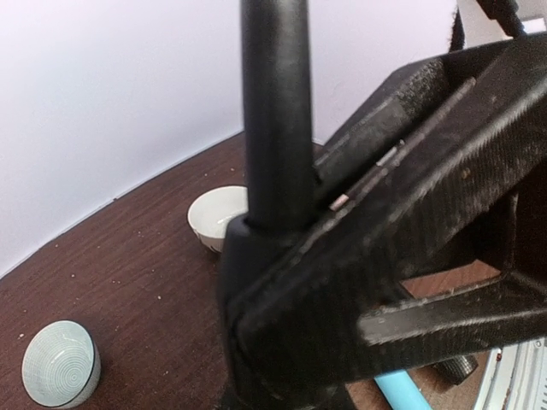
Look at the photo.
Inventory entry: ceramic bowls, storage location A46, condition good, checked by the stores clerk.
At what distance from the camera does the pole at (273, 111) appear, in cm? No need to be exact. 4 centimetres
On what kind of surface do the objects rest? A dark brown wood-grain surface
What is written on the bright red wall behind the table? The wall behind the table is not bright red but a plain, pale whitish colour.
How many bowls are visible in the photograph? Two bowls
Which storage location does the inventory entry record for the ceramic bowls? Location A46
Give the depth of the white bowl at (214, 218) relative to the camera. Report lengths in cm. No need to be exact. 45 centimetres
